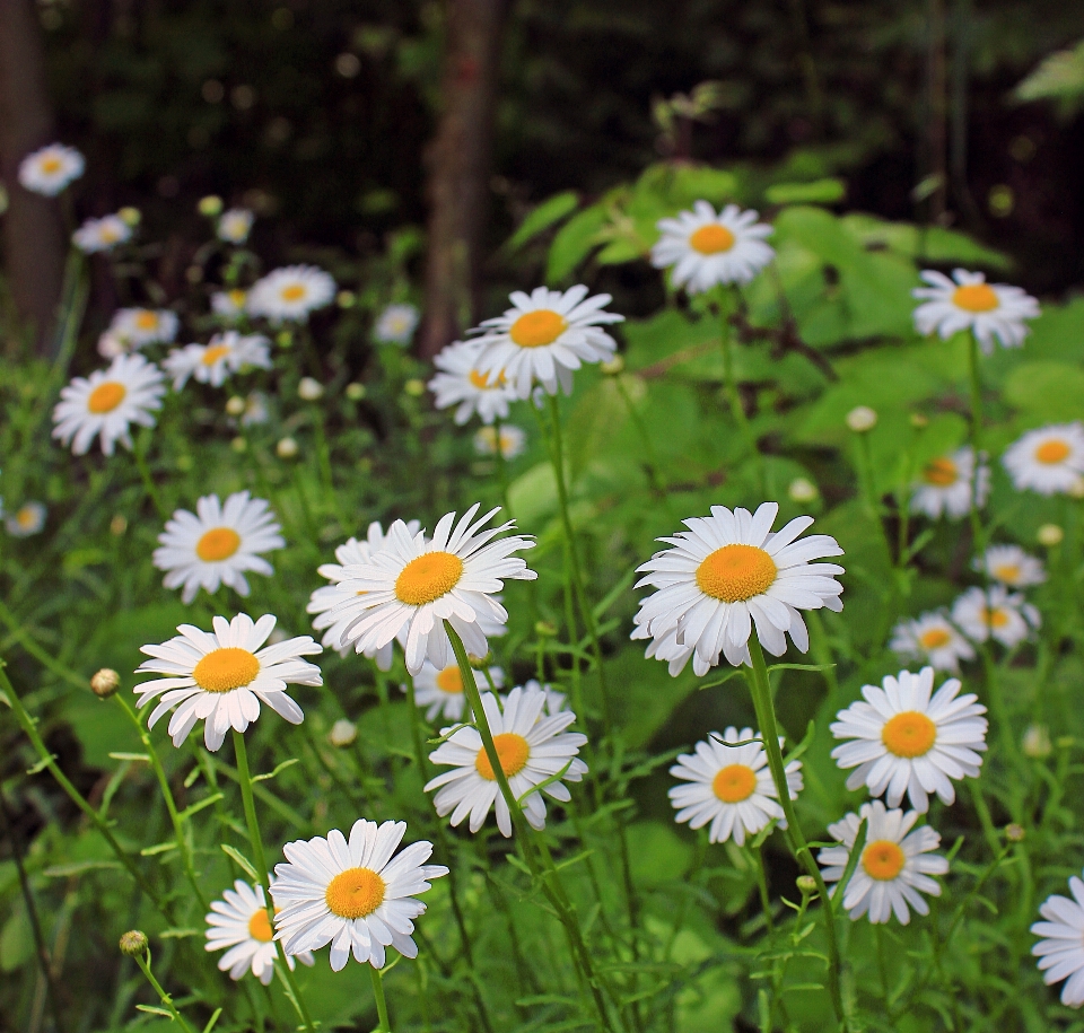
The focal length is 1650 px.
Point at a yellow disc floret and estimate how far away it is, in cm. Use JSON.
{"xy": [736, 572], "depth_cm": 37.5}
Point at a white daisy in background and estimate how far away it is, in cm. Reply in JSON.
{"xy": [734, 588], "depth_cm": 37.3}
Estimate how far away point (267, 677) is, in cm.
39.0
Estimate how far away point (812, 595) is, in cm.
36.5
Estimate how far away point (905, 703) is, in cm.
43.3
